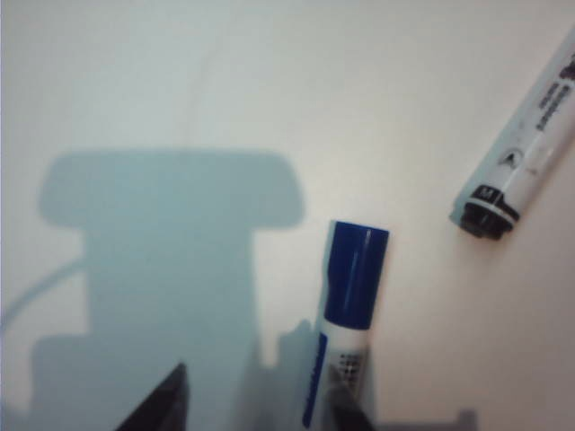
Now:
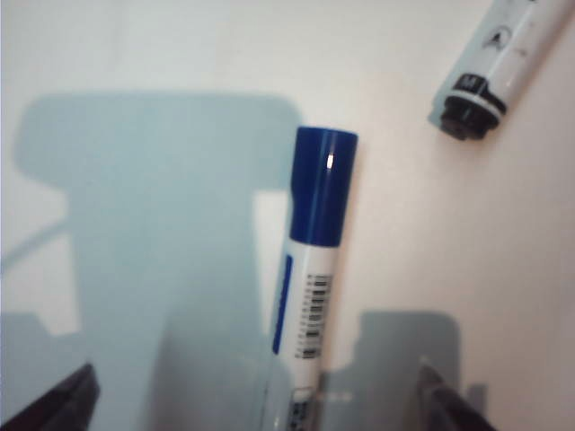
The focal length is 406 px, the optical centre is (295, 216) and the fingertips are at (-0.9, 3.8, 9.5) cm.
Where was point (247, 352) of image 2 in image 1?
[277, 424]
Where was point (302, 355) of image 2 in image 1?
out of view
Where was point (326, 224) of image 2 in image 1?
[359, 309]
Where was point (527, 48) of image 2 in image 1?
[537, 168]
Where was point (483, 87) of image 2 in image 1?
[499, 198]
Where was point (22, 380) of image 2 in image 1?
out of view
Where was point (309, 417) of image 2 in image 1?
out of view
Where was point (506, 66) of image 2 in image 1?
[519, 183]
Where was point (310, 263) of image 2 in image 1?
[343, 343]
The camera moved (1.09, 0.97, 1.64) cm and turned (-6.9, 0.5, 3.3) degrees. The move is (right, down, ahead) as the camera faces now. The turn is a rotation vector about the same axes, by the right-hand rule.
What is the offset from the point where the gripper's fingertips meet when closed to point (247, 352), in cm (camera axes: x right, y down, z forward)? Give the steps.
Same point in image 1: (277, 424)
Lens distortion: small
Without the rotation = (277, 424) rotated by (6.9, -0.5, -3.3) degrees = (284, 366)
Disparity in x = 284 - 247 = 37 px
Pixels from centre = 284 - 295 = -11 px
Depth = (focal length · move right - pixels from centre · move ahead) / disparity = (406 · 1.09 - (-11) · 1.64) / 37 = (442.54 - (-18.04)) / 37 = 460.58 / 37 = 12.4 cm
Right of the camera = (x - centre x) · depth / focal length = (247 - 295) · 12.4 / 406 = -1.5 cm
Down from the camera = (y - centre y) · depth / focal length = (352 - 216) · 12.4 / 406 = 4.2 cm
Offset = (right, down, depth) - fingertips = (-1.5, 4.2, 12.4) - (-0.9, 3.8, 9.5) = (-0.6, 0.4, 2.9) cm
Is that point where the fingertips would close? no
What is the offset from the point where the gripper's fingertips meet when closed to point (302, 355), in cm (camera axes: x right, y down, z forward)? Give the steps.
Same point in image 1: out of view, so can't triangulate
Depth by eye ≈ 11.2 cm
Right of the camera = (x - centre x) · depth / focal length = (302 - 295) · 11.2 / 406 = 0.2 cm
Down from the camera = (y - centre y) · depth / focal length = (355 - 216) · 11.2 / 406 = 3.8 cm
Offset = (right, down, depth) - fingertips = (0.2, 3.8, 11.2) - (-0.9, 3.8, 9.5) = (1.1, 0.0, 1.7) cm
Is that point where the fingertips would close? no
